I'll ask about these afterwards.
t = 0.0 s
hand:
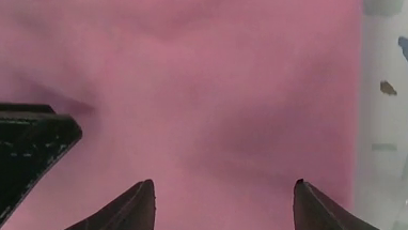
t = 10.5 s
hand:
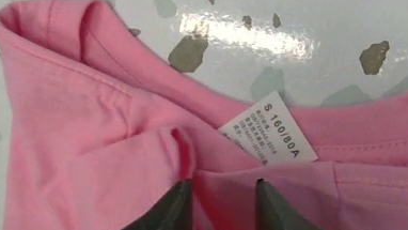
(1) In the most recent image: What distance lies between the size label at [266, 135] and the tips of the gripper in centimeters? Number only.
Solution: 3.1
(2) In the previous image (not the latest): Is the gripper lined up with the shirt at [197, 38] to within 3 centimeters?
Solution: yes
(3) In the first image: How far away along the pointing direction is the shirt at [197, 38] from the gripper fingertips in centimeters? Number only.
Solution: 7.3
